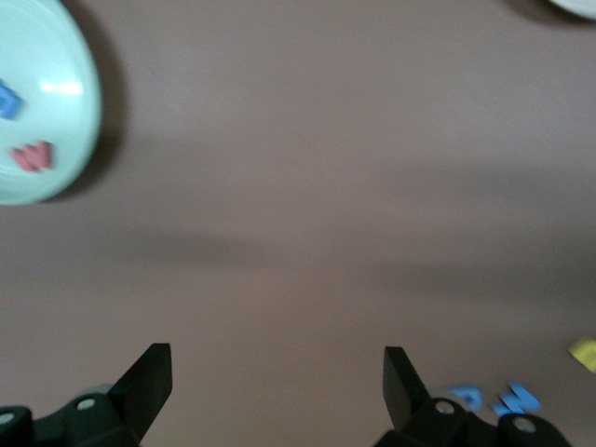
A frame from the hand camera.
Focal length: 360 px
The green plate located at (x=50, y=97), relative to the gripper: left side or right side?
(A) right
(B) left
B
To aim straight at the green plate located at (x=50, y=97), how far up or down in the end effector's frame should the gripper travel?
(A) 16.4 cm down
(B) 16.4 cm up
B
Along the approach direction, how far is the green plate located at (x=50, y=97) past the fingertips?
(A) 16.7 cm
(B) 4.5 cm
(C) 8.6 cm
A
